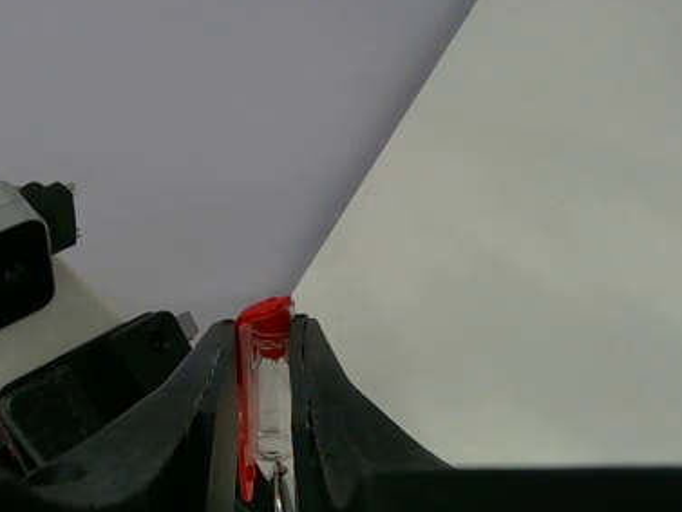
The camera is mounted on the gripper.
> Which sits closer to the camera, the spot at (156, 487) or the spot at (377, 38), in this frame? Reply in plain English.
Comparing the spot at (156, 487) and the spot at (377, 38), the smaller distance from the camera belongs to the spot at (156, 487).
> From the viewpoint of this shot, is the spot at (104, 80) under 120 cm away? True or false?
true
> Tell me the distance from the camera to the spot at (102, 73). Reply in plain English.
The camera's distance to the spot at (102, 73) comes out to 63.1 cm.
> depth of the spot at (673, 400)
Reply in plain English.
The estimated depth of the spot at (673, 400) from the camera is 37.2 cm.
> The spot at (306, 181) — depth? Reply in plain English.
Seen from the camera, the spot at (306, 181) lies at a depth of 74.1 cm.
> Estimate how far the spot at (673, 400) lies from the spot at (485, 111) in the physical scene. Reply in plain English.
The real-world distance between the spot at (485, 111) and the spot at (673, 400) is approximately 32.1 cm.
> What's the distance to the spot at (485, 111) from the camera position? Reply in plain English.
Measured from the camera, the spot at (485, 111) is 62.1 cm away.
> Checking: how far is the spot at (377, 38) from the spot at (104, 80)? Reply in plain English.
A string stretched from the spot at (377, 38) to the spot at (104, 80) would measure 26.9 cm.
